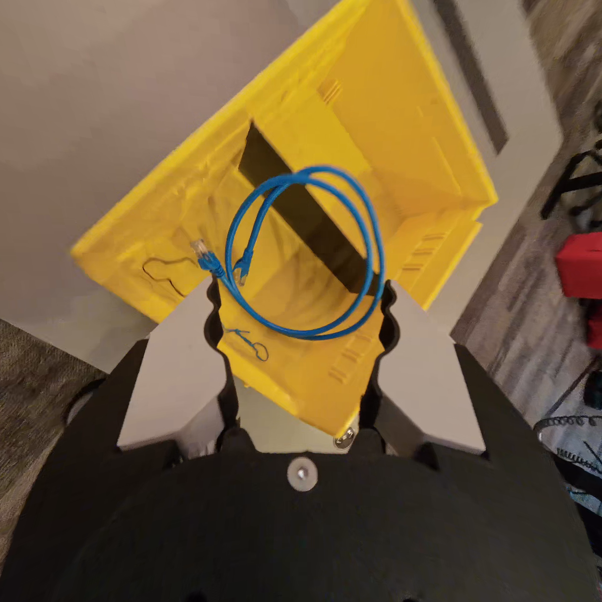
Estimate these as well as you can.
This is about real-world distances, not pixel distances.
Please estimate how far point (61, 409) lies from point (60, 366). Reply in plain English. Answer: Around 13.4 cm, point to point.
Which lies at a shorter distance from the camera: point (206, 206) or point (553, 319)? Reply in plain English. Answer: I'd say point (206, 206).
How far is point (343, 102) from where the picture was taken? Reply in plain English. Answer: About 26.5 cm from the camera.
